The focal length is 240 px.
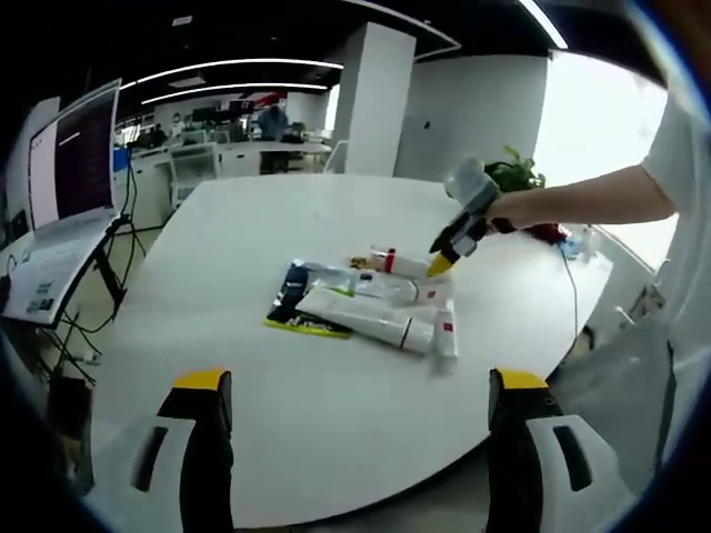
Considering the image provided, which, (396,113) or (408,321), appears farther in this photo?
(396,113)

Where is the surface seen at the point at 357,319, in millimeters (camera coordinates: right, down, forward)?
(-4, 70, 306)

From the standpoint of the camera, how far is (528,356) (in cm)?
29.2

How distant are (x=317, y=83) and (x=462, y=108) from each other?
4.034m

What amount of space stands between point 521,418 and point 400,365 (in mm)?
224

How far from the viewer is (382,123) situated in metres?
2.590

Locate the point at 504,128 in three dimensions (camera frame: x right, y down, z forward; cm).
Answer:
(167.7, -159.8, 199.3)

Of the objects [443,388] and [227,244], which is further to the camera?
[227,244]

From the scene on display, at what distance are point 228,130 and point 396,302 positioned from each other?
459.3cm

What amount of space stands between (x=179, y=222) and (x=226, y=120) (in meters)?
4.762

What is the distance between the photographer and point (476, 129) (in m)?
2.336

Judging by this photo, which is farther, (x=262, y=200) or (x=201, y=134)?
(x=201, y=134)

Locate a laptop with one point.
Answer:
[61, 210]

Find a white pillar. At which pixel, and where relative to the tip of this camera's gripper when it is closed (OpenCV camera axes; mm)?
(372, 100), offset (158, -2072, 2229)

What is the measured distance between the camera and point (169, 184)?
158.5 centimetres

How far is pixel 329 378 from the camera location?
247 millimetres

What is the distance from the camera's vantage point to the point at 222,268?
0.385m

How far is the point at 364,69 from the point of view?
81.13 inches

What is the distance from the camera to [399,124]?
2.679 m

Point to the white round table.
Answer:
(223,366)
